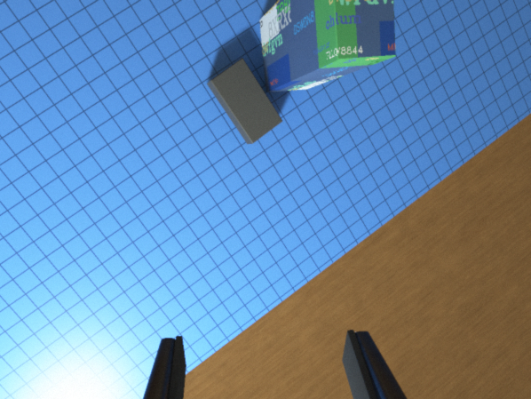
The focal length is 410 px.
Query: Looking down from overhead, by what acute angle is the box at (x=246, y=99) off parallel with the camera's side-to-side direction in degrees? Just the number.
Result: 55
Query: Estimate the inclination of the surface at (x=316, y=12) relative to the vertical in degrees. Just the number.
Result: 0
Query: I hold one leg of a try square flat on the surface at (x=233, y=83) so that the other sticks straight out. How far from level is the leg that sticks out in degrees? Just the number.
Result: 90
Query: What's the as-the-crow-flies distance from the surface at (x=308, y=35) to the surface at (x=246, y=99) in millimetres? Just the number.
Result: 103
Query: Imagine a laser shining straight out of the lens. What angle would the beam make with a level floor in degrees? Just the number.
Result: 71
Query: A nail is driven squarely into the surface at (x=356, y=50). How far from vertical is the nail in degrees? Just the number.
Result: 0
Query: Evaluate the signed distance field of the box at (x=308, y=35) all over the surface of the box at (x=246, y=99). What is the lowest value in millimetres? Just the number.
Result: 9
